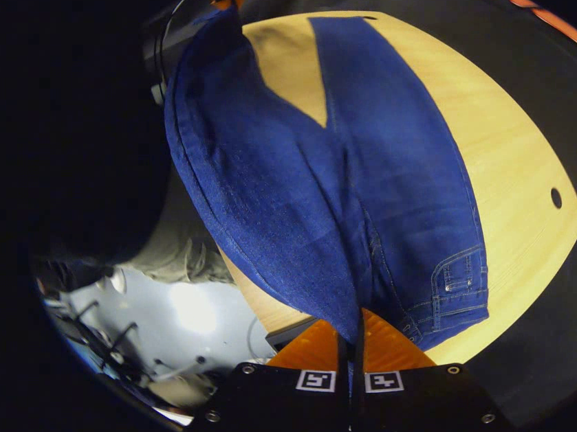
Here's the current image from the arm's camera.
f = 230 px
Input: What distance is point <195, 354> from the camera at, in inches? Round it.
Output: 37 inches
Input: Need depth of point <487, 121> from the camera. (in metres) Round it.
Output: 0.22 metres
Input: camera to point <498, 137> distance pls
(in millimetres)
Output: 214 millimetres
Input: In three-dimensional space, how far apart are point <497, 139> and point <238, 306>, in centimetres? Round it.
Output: 115 centimetres
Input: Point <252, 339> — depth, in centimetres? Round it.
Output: 95 centimetres
